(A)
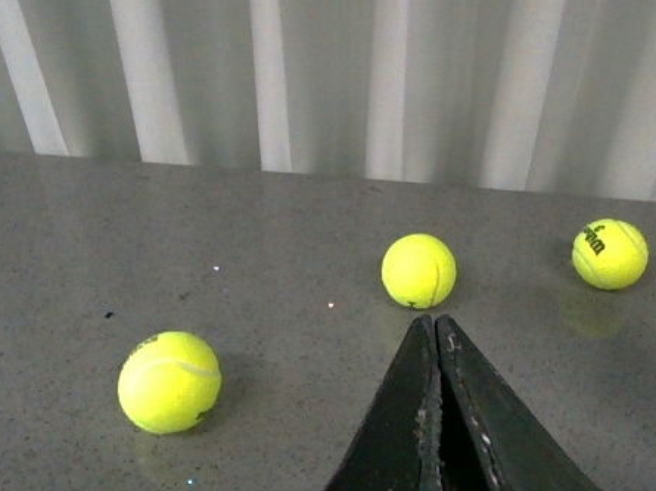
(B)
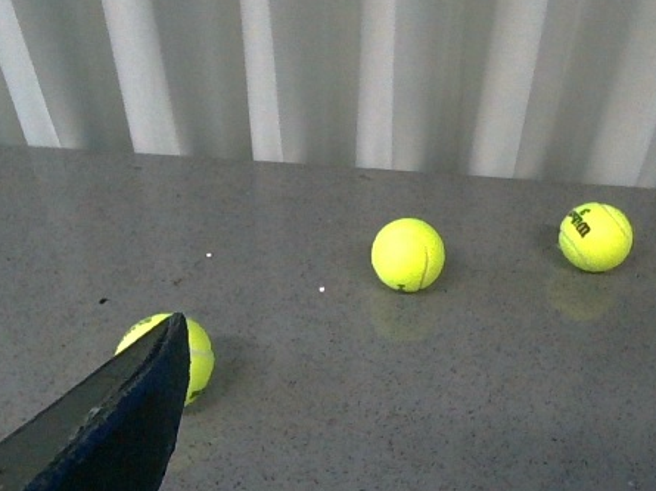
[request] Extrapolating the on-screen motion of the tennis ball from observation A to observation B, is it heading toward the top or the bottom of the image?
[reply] The top.
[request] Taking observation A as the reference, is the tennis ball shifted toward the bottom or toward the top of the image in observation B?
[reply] Toward the top.
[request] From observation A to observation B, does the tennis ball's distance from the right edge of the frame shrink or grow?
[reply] Shrink.
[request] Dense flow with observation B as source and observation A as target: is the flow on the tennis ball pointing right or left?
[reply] Left.
